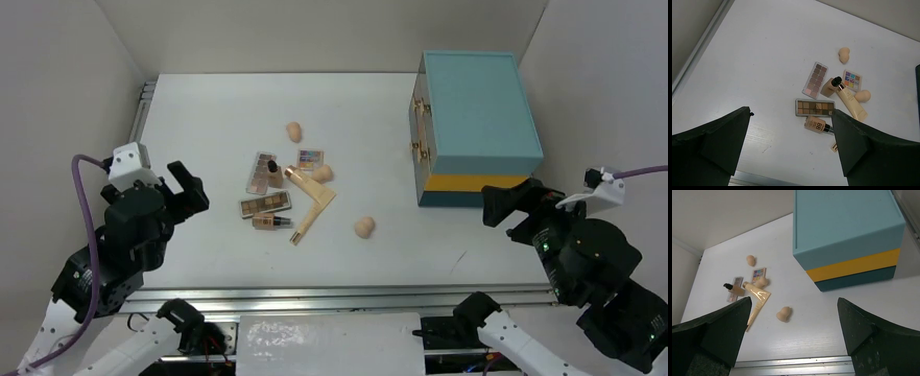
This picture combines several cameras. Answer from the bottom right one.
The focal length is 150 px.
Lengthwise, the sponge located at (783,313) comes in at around 2.0 inches.
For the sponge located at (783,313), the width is 1.3 inches.
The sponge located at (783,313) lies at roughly 21.0 inches from the camera.
